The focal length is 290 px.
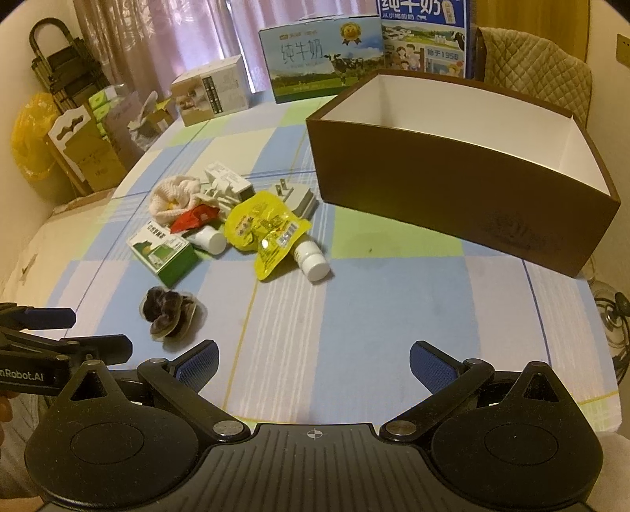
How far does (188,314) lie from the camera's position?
0.276m

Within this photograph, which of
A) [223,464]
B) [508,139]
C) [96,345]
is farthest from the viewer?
[508,139]

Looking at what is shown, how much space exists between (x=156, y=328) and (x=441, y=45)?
29.21 inches

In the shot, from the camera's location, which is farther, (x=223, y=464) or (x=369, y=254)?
(x=369, y=254)

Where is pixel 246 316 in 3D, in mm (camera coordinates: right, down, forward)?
(-68, 44, 289)

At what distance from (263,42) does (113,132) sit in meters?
0.905

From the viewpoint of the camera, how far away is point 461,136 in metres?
0.422

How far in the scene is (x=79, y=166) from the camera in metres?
1.014

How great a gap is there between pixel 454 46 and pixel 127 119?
53.20 inches

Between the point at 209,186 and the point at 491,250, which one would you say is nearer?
the point at 491,250

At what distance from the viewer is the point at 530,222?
23.4 cm

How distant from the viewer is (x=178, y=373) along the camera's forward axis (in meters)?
0.090

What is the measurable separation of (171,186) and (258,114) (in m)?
0.364

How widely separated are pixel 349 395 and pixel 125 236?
0.428m

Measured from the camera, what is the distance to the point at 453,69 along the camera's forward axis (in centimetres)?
49.7

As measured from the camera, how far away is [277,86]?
600 millimetres

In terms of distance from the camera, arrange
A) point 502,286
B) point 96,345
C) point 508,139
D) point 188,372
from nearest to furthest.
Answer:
point 188,372 → point 96,345 → point 502,286 → point 508,139

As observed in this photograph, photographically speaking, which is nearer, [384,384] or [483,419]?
[483,419]

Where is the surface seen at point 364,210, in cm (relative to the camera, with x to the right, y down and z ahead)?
(6.1, -7.6, 35.2)

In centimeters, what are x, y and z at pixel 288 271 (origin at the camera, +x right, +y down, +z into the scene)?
(-2.7, -0.1, 31.6)

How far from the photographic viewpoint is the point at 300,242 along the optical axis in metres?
0.303

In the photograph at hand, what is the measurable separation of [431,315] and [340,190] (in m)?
0.183

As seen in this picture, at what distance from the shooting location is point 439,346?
236mm
